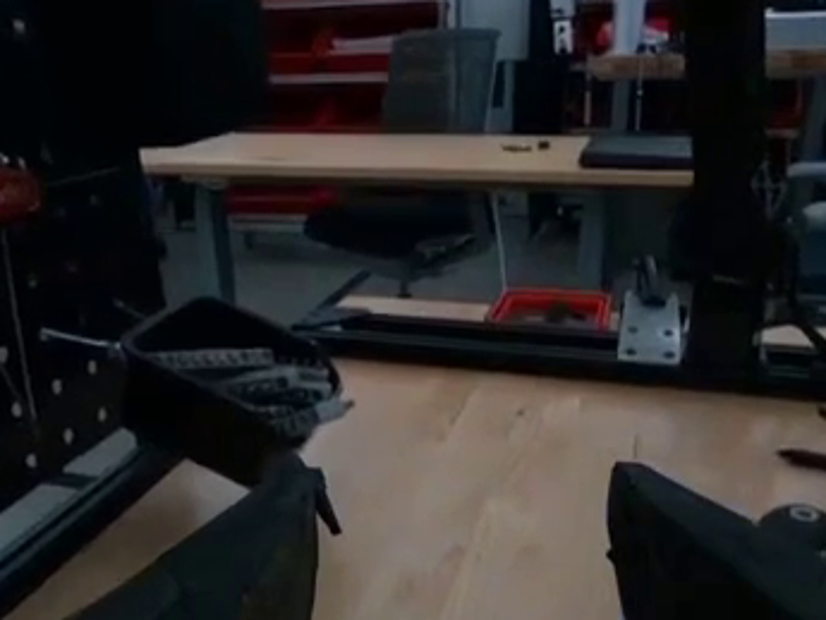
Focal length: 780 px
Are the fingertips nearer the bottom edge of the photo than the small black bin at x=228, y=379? yes
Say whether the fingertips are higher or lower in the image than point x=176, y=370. lower
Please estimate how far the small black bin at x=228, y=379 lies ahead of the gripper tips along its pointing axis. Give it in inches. 12.6 in
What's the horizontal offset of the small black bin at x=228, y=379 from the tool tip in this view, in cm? left by 10.6 cm
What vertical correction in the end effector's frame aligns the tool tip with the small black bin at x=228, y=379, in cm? down by 10.3 cm
